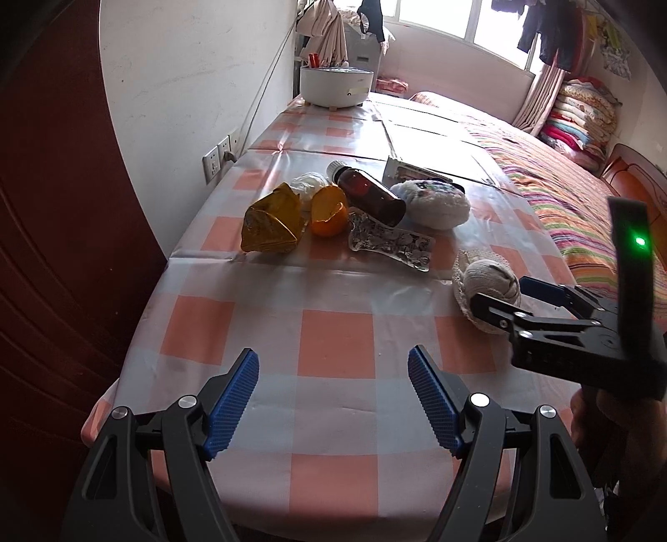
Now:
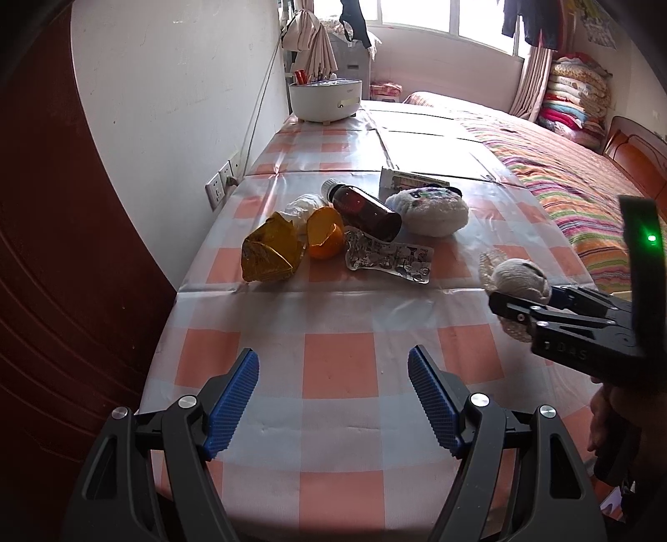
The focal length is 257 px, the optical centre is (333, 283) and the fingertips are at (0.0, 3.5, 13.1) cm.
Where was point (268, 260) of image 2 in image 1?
[271, 230]
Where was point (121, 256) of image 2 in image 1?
[116, 214]
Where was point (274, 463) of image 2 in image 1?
[265, 443]
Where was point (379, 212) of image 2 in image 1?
[385, 196]
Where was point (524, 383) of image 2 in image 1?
[514, 379]
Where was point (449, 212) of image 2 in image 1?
[452, 207]
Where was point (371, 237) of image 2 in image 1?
[375, 220]
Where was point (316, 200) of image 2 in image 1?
[322, 178]
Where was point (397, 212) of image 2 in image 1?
[402, 199]
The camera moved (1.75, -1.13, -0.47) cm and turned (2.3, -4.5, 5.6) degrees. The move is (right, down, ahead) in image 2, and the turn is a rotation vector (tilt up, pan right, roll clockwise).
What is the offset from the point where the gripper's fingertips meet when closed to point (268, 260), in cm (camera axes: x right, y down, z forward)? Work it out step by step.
Match in image 1: (271, 230)
Lens distortion: small
Without the rotation = (271, 230) rotated by (-2.3, 4.5, -5.6) degrees = (288, 247)
Parallax in x = 288 - 268 = 20 px
Pixels from centre = 288 - 333 = -45 px
Depth = (focal length * move right - pixels from centre * move ahead) / parallax = (257 * 1.75 - (-45) * (-0.47)) / 20 = (449.75 - 21.15) / 20 = 428.6 / 20 = 21.4 cm
Right of the camera: about -5.6 cm
Down from the camera: about -1.9 cm
Offset = (right, down, depth) - fingertips = (-5.6, -1.9, 21.4) - (0.0, 3.5, 13.1) = (-5.6, -5.4, 8.3) cm
Is that point where the fingertips would close? no
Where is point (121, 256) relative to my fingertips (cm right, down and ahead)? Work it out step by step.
Match in image 1: (116, 214)
Lens distortion: too large to triangulate
Estimated depth: about 20.3 cm
Right of the camera: about -22.6 cm
Down from the camera: about -2.8 cm
Offset = (right, down, depth) - fingertips = (-22.6, -2.8, 20.3) - (0.0, 3.5, 13.1) = (-22.6, -6.3, 7.2) cm
Is that point where the fingertips would close? no
